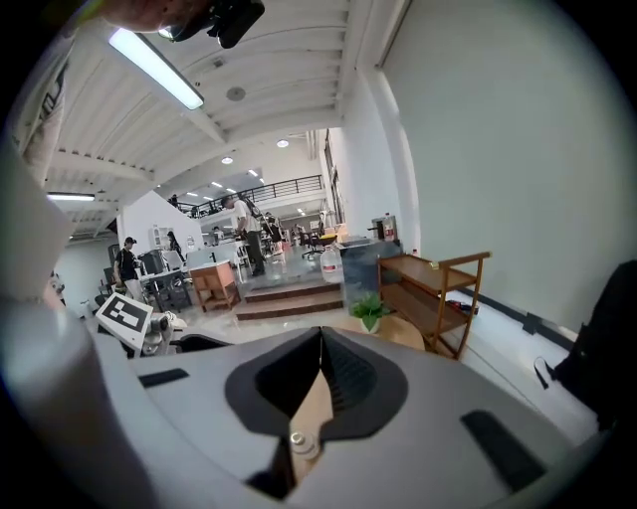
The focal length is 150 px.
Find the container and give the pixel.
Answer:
(302, 443)

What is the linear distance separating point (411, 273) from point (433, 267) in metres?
0.291

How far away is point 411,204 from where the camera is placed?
1.110 m

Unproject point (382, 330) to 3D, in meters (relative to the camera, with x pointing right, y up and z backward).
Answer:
(0.319, -0.386, -0.692)

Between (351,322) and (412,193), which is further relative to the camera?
(412,193)

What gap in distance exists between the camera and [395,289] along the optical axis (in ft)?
3.607

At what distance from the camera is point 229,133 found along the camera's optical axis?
1920 millimetres

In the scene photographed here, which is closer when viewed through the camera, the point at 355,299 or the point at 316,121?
the point at 355,299

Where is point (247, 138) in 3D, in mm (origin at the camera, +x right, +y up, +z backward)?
(-1195, 1918, -1971)

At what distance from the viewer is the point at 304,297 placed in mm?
2091

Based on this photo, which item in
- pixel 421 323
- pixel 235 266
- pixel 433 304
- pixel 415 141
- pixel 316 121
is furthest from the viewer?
pixel 235 266

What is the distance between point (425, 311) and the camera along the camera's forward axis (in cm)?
75.2

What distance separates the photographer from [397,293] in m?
1.035

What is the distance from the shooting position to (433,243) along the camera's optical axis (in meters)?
1.013

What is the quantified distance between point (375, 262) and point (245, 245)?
8.685 feet

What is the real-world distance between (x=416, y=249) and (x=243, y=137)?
9.627ft

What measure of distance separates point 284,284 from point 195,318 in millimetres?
1682

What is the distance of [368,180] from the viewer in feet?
5.472
